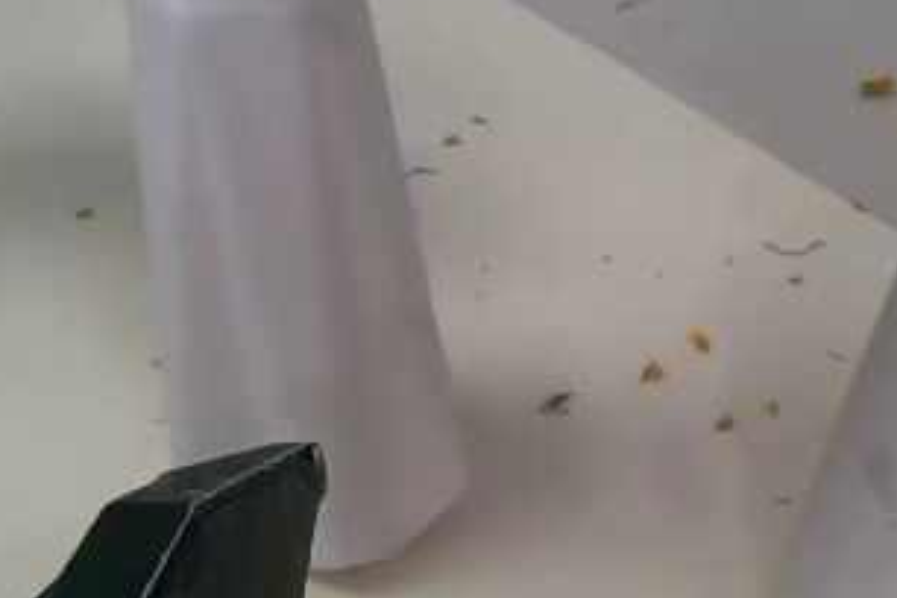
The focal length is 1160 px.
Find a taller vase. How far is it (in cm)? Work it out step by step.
Location: (294, 320)
Endpoints: (154, 276), (418, 245)
Size in pixels = √((418 - 154)² + (276 - 245)²) = 266 px
True size ≈ 5.8 cm
Distance = focal length · true size / size in pixels = 1160 · 5.8 / 266 = 25.3 cm
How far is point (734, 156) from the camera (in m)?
0.461
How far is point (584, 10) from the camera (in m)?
0.547
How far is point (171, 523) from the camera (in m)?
0.075
